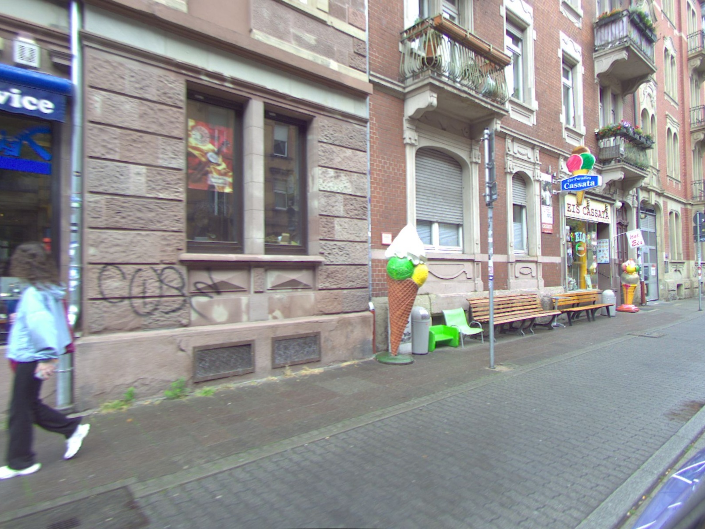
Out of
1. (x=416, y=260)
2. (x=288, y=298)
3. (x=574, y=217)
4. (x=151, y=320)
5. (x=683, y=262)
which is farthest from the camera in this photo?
(x=683, y=262)

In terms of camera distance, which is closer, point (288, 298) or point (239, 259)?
point (239, 259)

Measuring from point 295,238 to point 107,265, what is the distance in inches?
109

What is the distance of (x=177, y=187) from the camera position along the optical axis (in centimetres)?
494

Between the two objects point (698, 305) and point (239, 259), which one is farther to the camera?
point (698, 305)

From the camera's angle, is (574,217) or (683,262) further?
(683,262)

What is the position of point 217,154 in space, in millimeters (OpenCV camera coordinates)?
(-1757, -1386, 5625)

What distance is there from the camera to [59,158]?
4274mm

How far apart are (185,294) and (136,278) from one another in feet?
1.85

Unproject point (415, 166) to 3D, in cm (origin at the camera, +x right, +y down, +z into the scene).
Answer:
(113, -172, 798)

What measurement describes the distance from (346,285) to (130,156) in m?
3.37

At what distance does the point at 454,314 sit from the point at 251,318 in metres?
4.37

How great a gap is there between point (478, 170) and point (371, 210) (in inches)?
136

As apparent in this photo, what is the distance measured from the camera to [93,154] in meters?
4.38

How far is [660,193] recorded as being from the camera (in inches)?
725

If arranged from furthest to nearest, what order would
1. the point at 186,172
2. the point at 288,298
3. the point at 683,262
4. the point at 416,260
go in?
the point at 683,262
the point at 416,260
the point at 288,298
the point at 186,172

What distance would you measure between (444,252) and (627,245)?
11.1m

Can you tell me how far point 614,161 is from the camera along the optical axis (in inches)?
588

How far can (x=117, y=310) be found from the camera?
14.7ft

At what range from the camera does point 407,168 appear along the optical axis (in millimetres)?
7857

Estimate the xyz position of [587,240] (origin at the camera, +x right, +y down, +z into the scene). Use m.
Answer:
(8.03, -0.81, 15.35)

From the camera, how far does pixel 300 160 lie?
21.2 ft

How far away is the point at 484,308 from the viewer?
9069 millimetres
